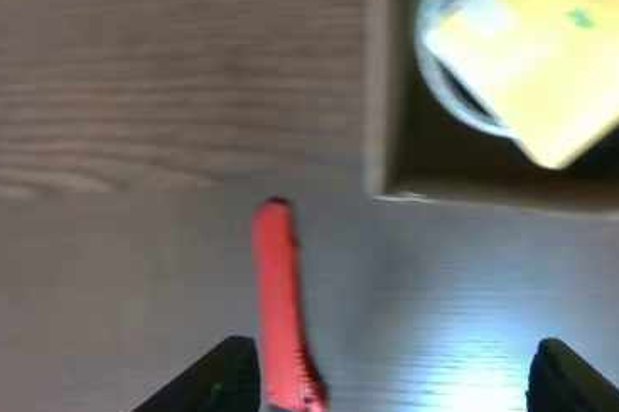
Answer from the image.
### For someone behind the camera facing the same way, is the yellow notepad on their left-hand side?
No

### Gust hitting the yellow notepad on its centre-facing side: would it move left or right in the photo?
Right

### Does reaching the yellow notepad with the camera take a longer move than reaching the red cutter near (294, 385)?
No

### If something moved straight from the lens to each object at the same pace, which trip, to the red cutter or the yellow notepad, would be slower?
The red cutter

